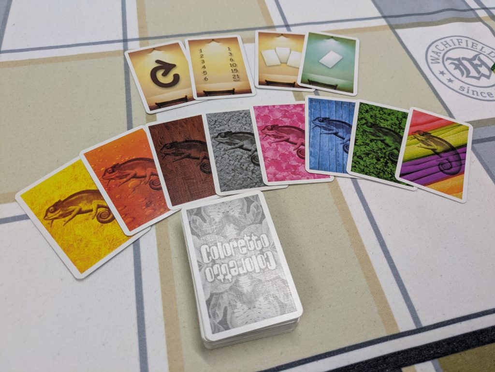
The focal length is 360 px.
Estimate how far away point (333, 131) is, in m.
0.31
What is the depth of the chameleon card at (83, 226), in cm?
25.6
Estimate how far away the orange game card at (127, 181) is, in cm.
27.9
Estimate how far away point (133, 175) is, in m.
0.28
